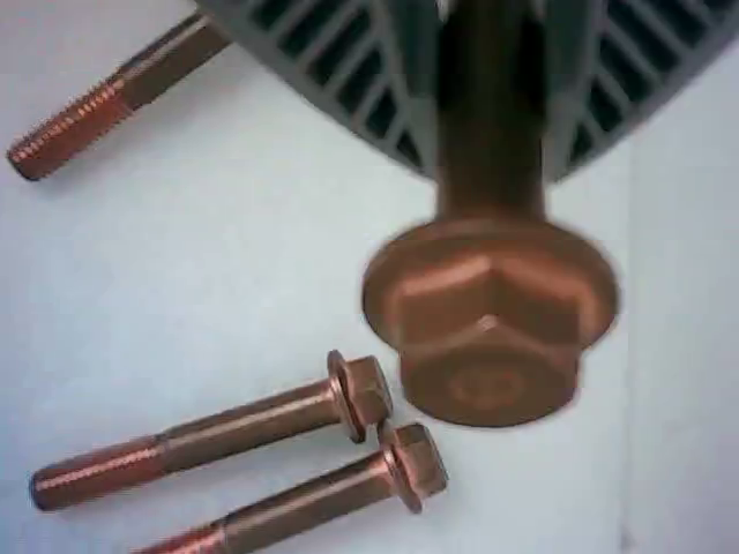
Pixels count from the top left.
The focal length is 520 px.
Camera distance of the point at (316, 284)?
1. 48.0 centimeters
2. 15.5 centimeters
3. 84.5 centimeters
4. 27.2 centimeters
4
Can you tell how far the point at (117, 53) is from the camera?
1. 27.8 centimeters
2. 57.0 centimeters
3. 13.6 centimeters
1
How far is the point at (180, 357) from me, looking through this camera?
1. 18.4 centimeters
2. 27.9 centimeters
2
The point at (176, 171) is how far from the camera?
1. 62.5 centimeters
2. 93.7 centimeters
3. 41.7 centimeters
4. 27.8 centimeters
4
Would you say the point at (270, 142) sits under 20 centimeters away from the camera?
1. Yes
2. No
2
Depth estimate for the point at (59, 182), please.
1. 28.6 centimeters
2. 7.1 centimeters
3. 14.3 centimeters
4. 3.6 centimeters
1
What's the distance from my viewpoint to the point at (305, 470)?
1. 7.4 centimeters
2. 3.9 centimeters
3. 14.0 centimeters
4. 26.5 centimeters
4
